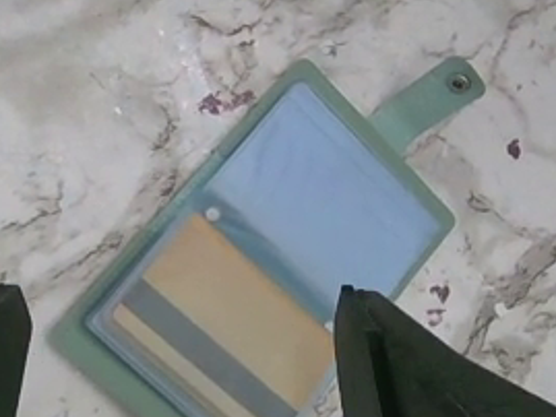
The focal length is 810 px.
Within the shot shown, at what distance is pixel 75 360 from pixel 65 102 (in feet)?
0.33

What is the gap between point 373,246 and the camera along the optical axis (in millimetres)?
352

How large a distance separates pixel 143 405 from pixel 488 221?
0.603 ft

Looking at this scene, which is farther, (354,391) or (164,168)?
(164,168)

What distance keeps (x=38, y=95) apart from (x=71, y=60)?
20 mm

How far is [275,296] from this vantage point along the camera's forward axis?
333 mm

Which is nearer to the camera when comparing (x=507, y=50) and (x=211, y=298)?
(x=211, y=298)

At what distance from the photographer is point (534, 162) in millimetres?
401

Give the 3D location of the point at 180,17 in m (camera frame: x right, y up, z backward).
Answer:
(-0.041, 0.080, -0.337)

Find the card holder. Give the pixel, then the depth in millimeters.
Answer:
(352, 184), 349 millimeters

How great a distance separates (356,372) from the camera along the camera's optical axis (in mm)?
135

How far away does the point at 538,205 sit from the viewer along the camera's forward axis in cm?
40.1

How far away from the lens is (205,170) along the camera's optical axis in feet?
1.10

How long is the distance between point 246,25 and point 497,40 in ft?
0.42

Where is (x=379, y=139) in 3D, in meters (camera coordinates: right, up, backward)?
(0.044, 0.031, -0.362)

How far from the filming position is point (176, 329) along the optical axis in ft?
1.03

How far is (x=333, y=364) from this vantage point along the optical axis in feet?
1.12

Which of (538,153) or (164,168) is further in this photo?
(538,153)
